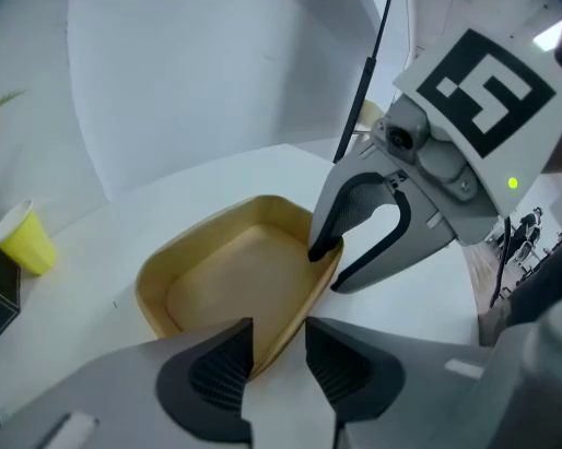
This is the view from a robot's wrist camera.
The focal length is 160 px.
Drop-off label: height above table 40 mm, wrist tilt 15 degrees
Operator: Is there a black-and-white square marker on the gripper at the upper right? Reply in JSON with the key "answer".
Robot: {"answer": "yes"}
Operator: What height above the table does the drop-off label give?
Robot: The label gives a height of 40 mm above the table.
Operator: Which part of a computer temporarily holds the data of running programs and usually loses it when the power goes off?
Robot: RAM
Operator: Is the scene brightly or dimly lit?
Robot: Brightly lit
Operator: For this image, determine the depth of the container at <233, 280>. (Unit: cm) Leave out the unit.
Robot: 14.1
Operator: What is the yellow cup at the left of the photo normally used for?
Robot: Holding drinks
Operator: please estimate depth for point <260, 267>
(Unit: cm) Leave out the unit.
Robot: 15.3
